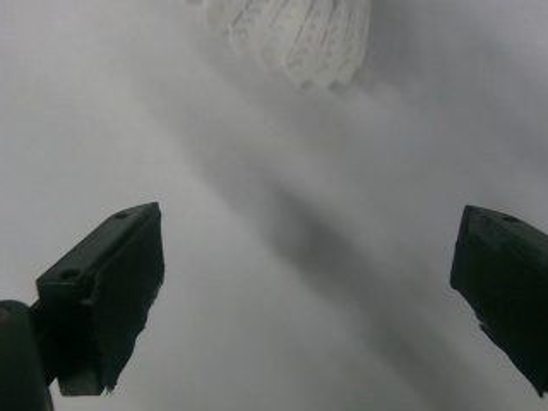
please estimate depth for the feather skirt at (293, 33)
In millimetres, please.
The camera is 130 millimetres from the feather skirt at (293, 33).

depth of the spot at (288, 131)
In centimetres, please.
Close to 13.6 centimetres.

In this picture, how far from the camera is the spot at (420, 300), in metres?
Roughly 0.141 metres.

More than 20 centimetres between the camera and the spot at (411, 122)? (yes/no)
no

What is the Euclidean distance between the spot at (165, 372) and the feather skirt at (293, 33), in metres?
~0.146 metres

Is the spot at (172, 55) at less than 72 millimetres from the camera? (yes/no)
no

